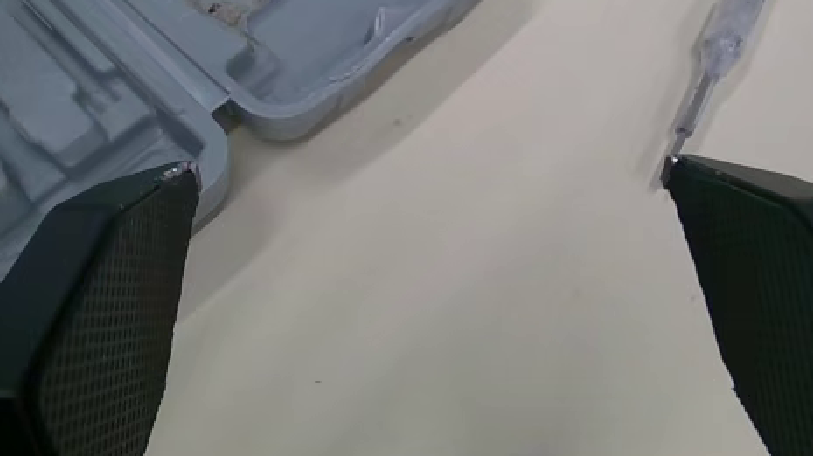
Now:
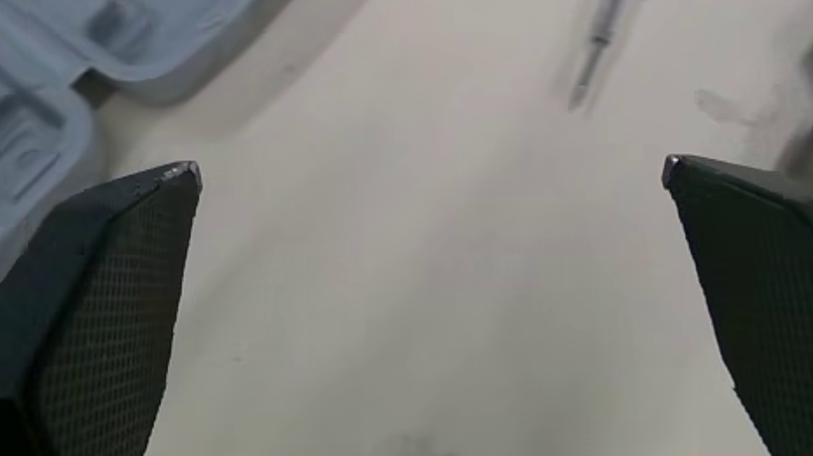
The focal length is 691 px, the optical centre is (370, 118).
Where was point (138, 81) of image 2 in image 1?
[273, 118]
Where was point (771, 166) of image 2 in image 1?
out of view
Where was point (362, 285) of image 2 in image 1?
[452, 330]
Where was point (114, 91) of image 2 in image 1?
[240, 125]
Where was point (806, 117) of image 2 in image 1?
out of view
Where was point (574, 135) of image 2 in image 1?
[655, 218]
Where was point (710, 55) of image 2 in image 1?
[785, 160]
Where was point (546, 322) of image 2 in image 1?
[622, 386]
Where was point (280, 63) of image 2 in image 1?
[391, 119]
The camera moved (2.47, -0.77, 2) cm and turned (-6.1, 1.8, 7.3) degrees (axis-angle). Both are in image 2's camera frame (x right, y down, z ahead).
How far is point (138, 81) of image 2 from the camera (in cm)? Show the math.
Match in image 1: (273, 118)
Lens distortion: small
With the camera's turn undone = (273, 118) rotated by (6.1, -1.8, -7.3) degrees = (246, 58)
Disparity in x = 246 - 138 = 108 px
Pixels from centre = 246 - 370 = -124 px
Depth = (focal length * move right - pixels from centre * move ahead) / disparity = (691 * 2.47 - (-124) * 2) / 108 = (1706.77 - (-248)) / 108 = 1954.77 / 108 = 18.1 cm
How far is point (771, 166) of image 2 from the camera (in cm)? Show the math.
Match in image 1: out of view, so can't triangulate
Depth ~ 19.2 cm
